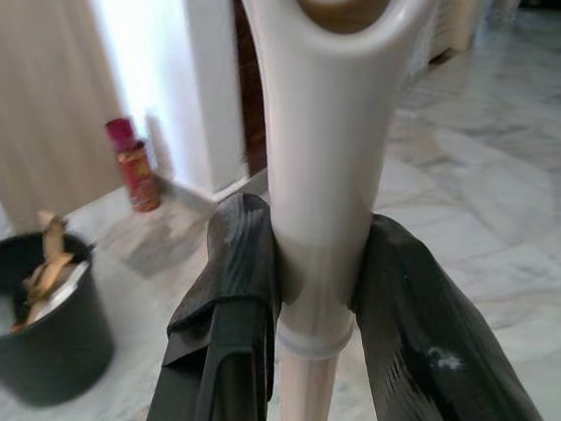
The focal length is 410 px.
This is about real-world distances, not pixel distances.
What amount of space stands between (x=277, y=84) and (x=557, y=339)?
1.114 m

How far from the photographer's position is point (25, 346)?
2.547 ft

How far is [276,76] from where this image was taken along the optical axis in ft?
0.204

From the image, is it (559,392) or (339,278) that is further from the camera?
(559,392)

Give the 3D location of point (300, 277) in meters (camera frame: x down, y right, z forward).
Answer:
(0.014, 0.004, 0.085)

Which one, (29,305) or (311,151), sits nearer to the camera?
(311,151)

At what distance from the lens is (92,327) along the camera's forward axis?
855 millimetres

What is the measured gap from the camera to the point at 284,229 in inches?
3.11

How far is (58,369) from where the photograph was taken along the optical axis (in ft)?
2.710

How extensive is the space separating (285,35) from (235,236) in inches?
1.53

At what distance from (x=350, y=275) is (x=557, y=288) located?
1.208 meters

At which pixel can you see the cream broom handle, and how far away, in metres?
(327, 162), 0.067 metres

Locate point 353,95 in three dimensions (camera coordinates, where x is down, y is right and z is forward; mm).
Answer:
(-17, 11, 60)

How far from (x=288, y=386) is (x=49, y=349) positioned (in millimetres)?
832

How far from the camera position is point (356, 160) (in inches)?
2.64

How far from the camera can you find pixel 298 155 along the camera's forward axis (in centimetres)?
6.8

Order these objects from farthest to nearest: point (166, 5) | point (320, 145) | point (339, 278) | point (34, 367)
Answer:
point (166, 5)
point (34, 367)
point (339, 278)
point (320, 145)

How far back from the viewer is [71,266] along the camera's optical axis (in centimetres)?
88.0
